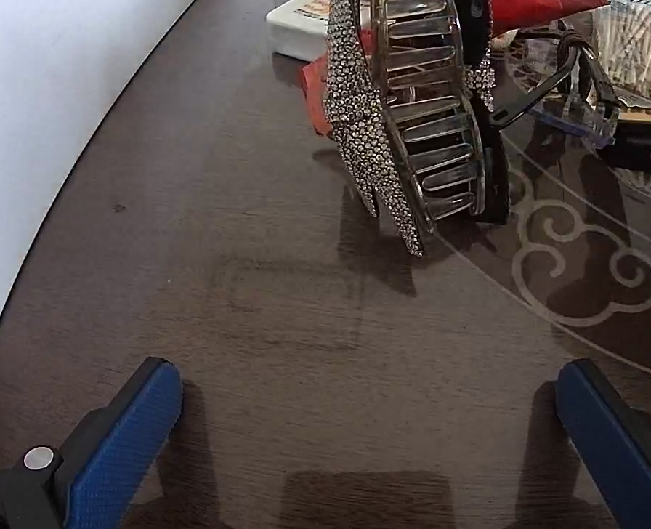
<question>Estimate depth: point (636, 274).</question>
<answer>The camera is 11.7cm from point (636, 274).</answer>
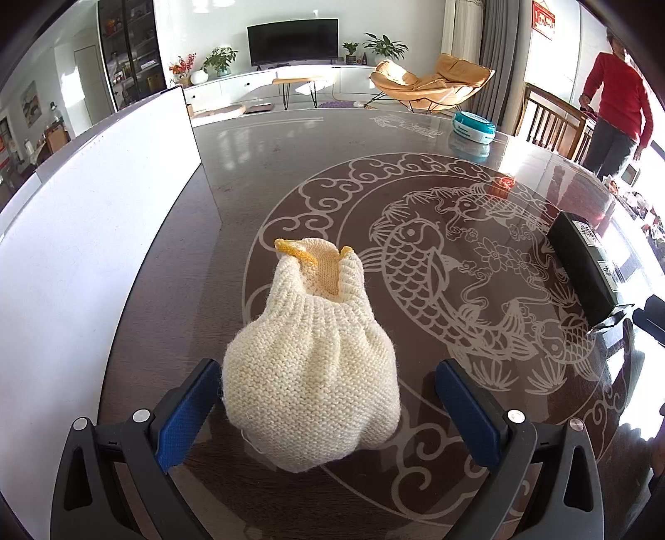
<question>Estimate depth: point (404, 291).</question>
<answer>The camera is 14.1cm from point (404, 291).</answer>
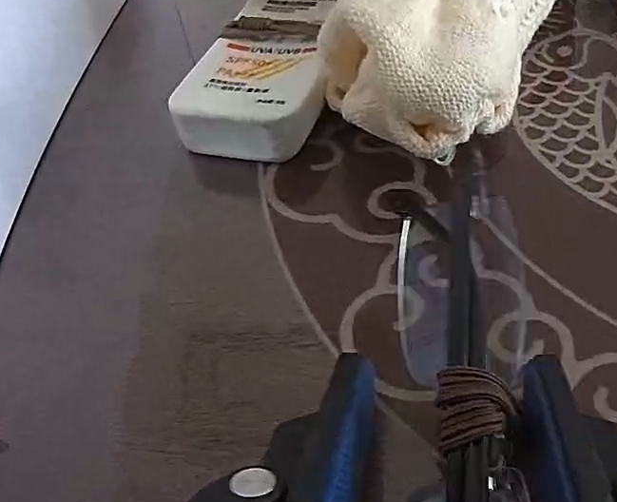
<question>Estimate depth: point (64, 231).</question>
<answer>The camera is 18.4cm from point (64, 231).</answer>
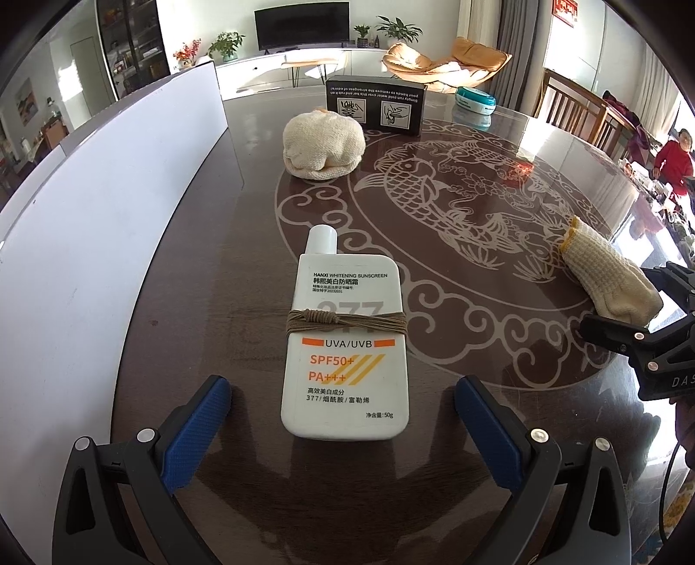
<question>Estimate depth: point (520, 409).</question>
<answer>The camera is 10.4cm from point (520, 409).</answer>
